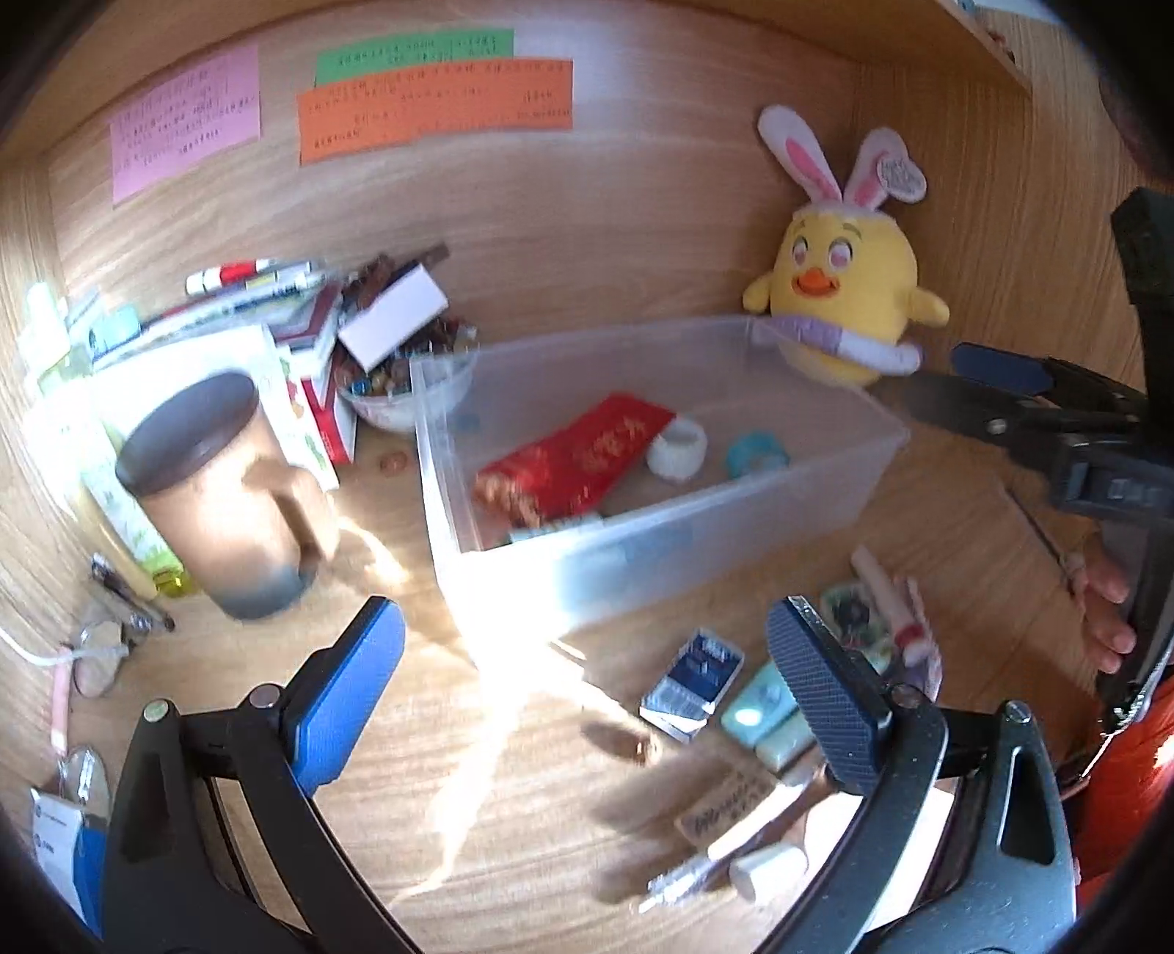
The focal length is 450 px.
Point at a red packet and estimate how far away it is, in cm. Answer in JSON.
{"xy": [580, 455], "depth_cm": 26.8}
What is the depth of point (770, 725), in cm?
16.1
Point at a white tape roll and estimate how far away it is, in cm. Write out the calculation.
Location: (679, 447)
Endpoints: (659, 478), (699, 423)
Span in the image = √((699 − 659)² + (478 − 423)²) = 68 px
Physical span ≈ 4.5 cm
Depth = focal length × physical span / span in the image = 450 × 4.5 / 68 = 29.8 cm
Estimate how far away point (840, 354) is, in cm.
31.3
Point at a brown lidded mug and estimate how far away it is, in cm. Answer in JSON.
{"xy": [219, 492], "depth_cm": 14.8}
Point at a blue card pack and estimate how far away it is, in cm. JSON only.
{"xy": [694, 678], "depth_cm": 18.5}
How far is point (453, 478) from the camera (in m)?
0.27
